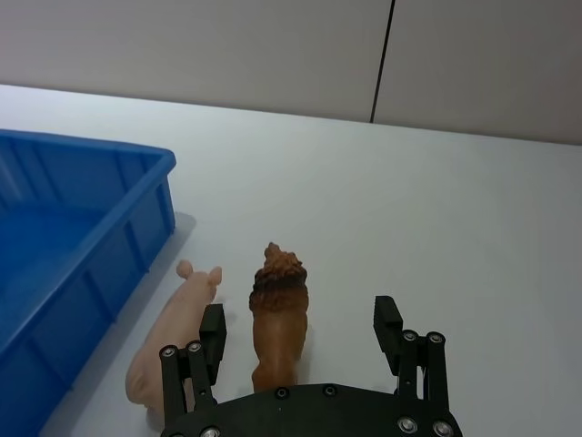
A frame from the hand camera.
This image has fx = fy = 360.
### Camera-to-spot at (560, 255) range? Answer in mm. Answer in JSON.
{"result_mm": 318}

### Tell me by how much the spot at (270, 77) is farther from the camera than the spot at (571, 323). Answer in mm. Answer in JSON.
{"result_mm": 250}

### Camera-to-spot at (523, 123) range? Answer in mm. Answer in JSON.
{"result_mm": 483}

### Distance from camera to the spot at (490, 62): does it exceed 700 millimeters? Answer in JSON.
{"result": false}

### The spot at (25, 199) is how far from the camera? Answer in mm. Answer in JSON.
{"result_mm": 337}

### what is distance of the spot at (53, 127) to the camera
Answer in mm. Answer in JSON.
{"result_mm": 474}

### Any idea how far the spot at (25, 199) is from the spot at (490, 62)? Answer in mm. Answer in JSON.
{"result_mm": 547}

